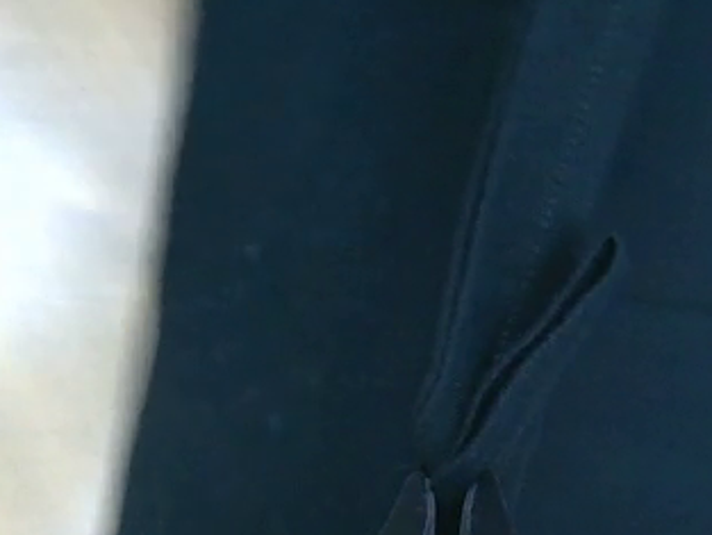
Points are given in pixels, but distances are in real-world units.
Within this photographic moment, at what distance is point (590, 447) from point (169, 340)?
0.376 ft

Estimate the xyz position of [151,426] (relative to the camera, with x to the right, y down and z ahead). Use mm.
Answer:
(-52, 41, 236)

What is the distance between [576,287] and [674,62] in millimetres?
71

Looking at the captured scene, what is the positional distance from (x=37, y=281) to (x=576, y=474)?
0.482 ft

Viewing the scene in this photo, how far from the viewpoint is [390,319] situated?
9.24 inches

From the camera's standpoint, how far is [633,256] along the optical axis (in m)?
0.24

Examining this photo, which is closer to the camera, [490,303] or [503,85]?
[490,303]

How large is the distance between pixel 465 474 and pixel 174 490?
11.4cm

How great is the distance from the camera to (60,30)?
0.779 feet

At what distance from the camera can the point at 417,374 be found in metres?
0.23

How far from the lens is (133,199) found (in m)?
0.24

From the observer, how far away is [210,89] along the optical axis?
240 millimetres

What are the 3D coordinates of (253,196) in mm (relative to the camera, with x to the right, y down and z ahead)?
(-25, -17, 239)

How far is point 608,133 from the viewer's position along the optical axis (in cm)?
23.6

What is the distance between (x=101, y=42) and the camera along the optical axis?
0.780 feet

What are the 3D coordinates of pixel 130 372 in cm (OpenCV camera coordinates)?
(-5.6, 2.7, 23.6)

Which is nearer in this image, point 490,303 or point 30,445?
point 490,303

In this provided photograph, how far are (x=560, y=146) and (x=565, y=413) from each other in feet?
0.23

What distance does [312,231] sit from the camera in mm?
238
